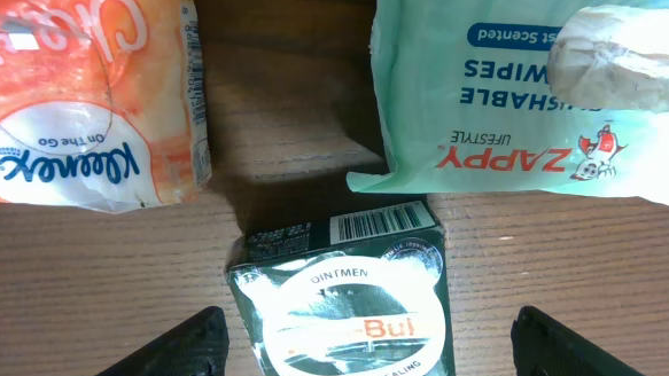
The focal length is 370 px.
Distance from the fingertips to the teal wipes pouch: 0.057 m.
